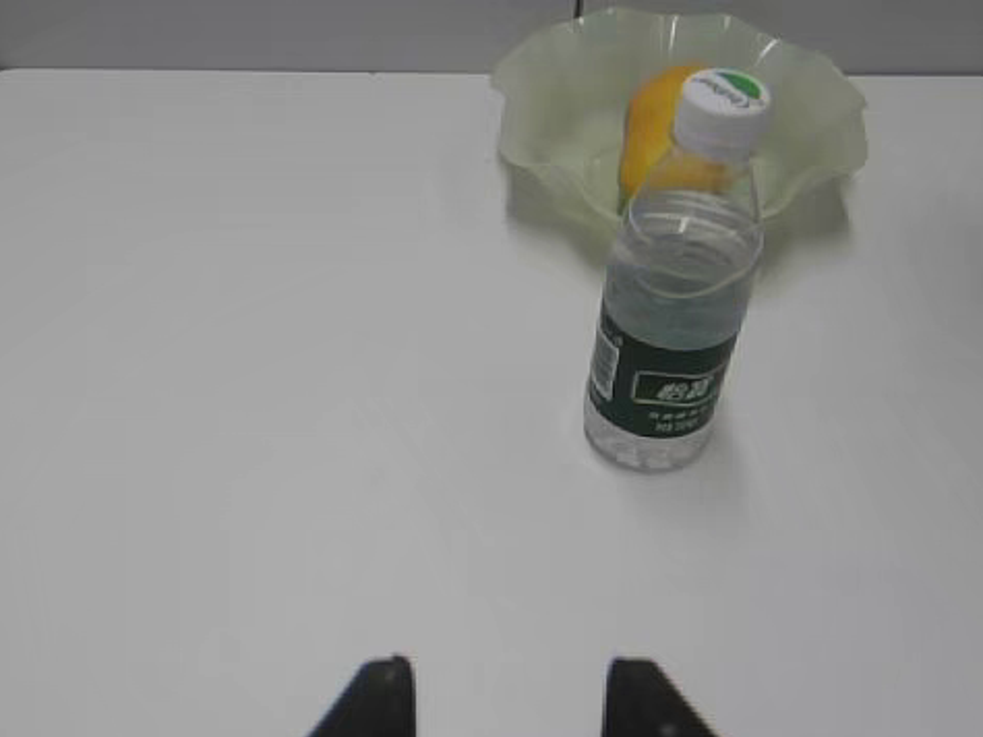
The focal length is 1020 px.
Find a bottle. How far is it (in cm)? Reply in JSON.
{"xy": [688, 243], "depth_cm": 36.9}
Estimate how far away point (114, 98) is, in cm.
65.1
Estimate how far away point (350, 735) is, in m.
0.097
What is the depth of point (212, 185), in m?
0.592
